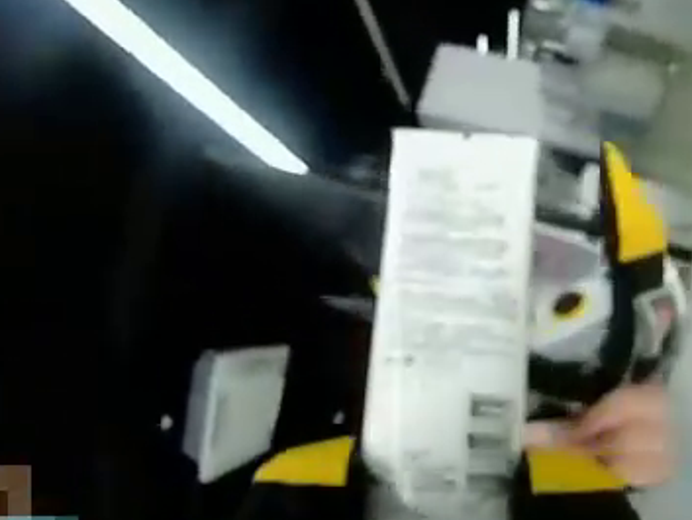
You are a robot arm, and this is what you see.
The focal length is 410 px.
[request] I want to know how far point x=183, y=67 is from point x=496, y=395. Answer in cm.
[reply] I'd say 194.9 cm.
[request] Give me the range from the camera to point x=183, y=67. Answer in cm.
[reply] Somewhere near 164.0 cm.
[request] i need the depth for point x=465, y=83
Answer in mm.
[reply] About 4142 mm.
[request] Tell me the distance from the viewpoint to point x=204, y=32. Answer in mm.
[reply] It's roughly 2131 mm from the lens.
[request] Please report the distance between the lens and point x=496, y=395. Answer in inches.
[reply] Depth: 3.8 in.
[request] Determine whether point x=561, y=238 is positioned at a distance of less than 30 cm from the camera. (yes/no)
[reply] No.
